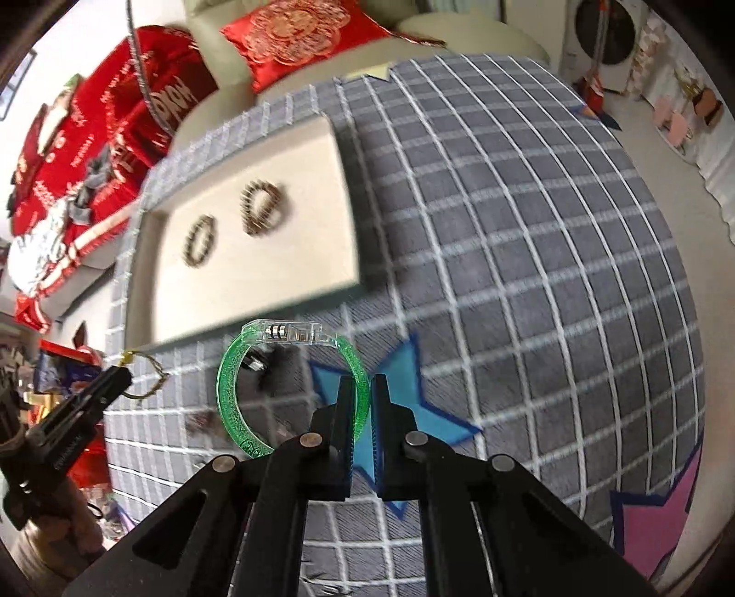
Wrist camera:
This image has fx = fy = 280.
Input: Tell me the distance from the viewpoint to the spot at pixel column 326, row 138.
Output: about 11.6 inches
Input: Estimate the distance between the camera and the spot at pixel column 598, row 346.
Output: about 6.8 inches
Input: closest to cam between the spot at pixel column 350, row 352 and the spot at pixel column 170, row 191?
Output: the spot at pixel column 350, row 352
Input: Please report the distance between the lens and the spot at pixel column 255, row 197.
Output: about 11.6 inches
